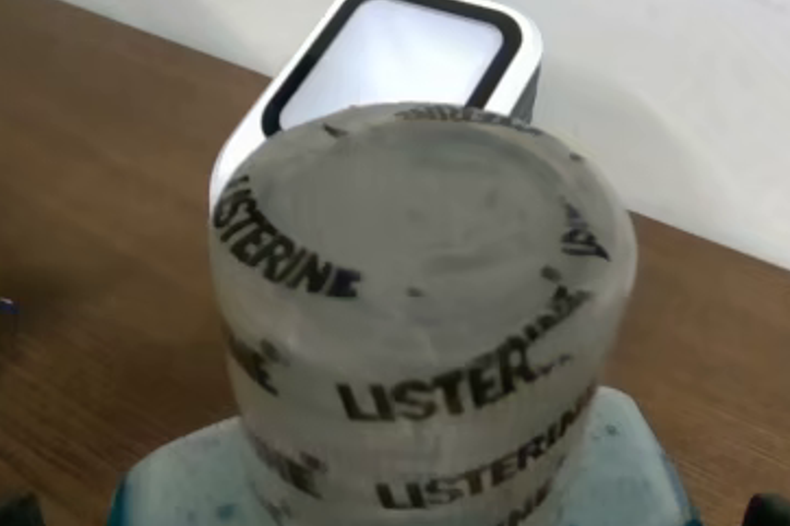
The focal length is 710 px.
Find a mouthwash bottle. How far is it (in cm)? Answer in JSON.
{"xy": [417, 317], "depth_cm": 4.6}
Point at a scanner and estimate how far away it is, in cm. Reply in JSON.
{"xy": [400, 62], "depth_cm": 26.5}
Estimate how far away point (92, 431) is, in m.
0.24
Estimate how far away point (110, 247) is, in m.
0.31
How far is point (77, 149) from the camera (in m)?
0.36
